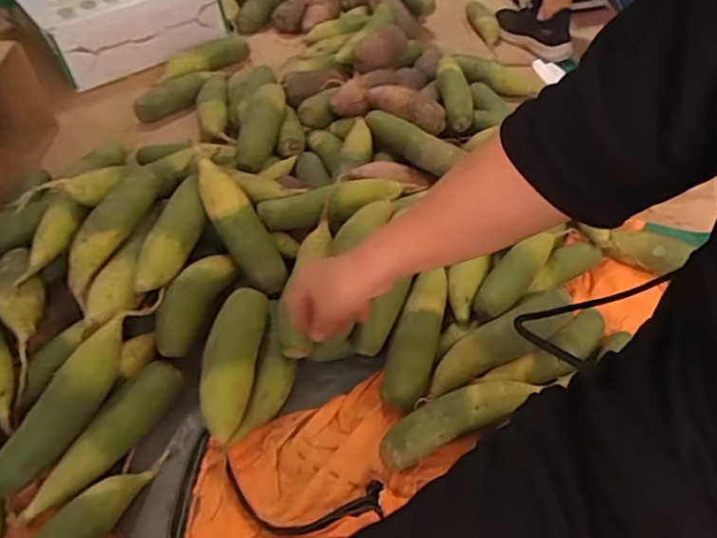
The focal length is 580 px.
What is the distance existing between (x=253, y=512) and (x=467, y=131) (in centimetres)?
70.0

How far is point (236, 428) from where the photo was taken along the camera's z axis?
71.4 centimetres

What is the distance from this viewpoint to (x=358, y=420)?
2.481ft

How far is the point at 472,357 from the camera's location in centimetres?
74.3

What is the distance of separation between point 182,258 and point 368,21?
807 millimetres

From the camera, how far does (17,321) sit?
2.536 ft

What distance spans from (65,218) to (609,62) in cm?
76.1

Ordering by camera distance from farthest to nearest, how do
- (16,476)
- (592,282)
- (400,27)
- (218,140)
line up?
(400,27) → (218,140) → (592,282) → (16,476)

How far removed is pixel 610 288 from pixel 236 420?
587 mm

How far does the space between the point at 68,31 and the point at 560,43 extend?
3.418 feet

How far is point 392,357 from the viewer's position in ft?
2.461

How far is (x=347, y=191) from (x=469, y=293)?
24.4 cm

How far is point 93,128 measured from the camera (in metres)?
1.262

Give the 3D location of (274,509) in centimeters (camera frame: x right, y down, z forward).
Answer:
(-9.3, 27.6, 68.6)

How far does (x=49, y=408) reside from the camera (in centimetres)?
69.1

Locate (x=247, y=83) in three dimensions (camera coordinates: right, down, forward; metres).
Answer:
(-0.233, -0.400, 1.290)

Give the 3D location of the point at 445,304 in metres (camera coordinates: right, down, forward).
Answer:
(0.121, 0.048, 0.785)

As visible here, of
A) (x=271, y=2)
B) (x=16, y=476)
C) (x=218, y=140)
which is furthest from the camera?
(x=271, y=2)

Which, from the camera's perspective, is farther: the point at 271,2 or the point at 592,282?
the point at 271,2

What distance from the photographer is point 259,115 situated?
100.7 centimetres

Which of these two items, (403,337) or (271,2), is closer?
(403,337)

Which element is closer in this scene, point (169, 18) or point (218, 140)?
point (218, 140)

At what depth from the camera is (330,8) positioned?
1.439m
